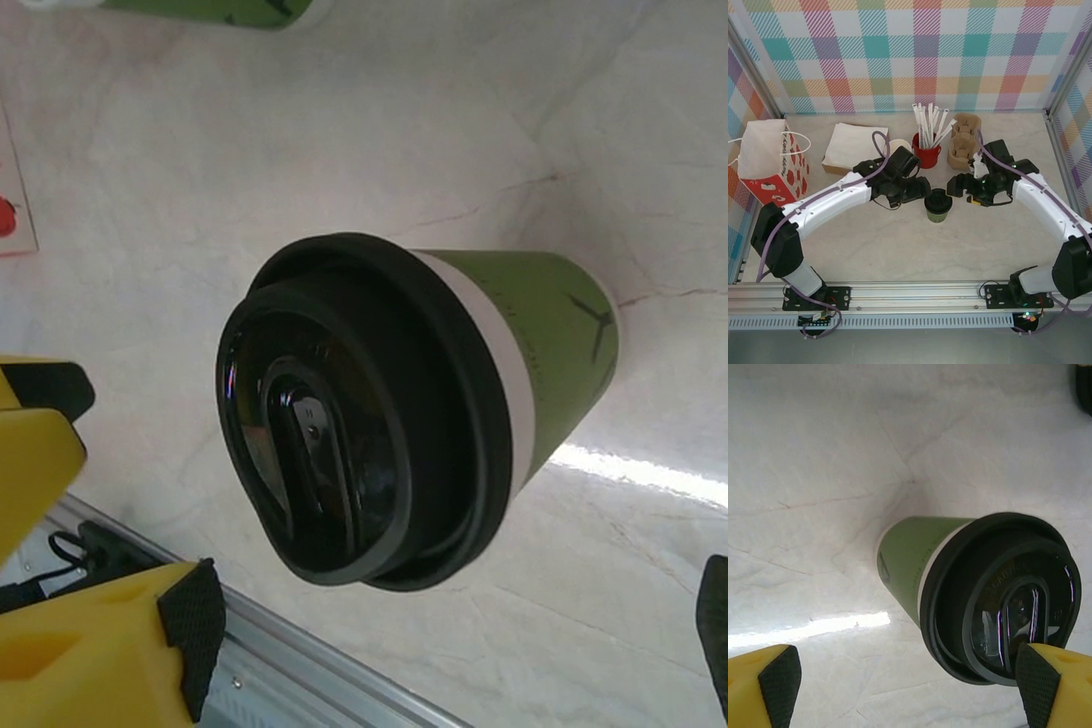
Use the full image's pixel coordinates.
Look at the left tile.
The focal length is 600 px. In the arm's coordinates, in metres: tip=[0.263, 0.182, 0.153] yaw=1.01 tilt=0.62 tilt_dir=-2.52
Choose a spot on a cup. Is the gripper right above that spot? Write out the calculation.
Cup: at (555, 342)
Spot straight below the gripper: (685, 383)
Error right in the image ≈ -0.016 m
Error up in the image ≈ 0.025 m
Image right, in the arm's axes = (cos(yaw), sin(yaw)) = (cos(1.01), sin(1.01)) = (0.532, 0.847)
Image up, in the arm's axes = (-sin(yaw), cos(yaw)) = (-0.847, 0.532)
Move = error right · image right + error up · image up = -0.016 · (0.532, 0.847) + 0.025 · (-0.847, 0.532) = (-0.030, 0.000) m
Goal = tip + move = (0.263, 0.182) + (-0.030, 0.000) = (0.233, 0.182) m
Length of the move = √((-0.030)² + 0.000²) = 0.030 m
Lined up (within 0.02 m)? 0.030 ≥ 0.02, so no
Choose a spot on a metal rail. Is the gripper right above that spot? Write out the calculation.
Metal rail: at (275, 682)
Spot straight below the gripper: (685, 383)
Error right in the image ≈ -0.265 m
Error up in the image ≈ -0.263 m
Image right, in the arm's axes = (cos(yaw), sin(yaw)) = (cos(1.01), sin(1.01)) = (0.532, 0.847)
Image up, in the arm's axes = (-sin(yaw), cos(yaw)) = (-0.847, 0.532)
Move = error right · image right + error up · image up = -0.265 · (0.532, 0.847) + (-0.263) · (-0.847, 0.532) = (0.082, -0.364) m
Goal = tip + move = (0.263, 0.182) + (0.082, -0.364) = (0.345, -0.182) m
Length of the move = √(0.082² + (-0.364)²) = 0.373 m
Lined up (within 0.02 m)? 0.373 ≥ 0.02, so no
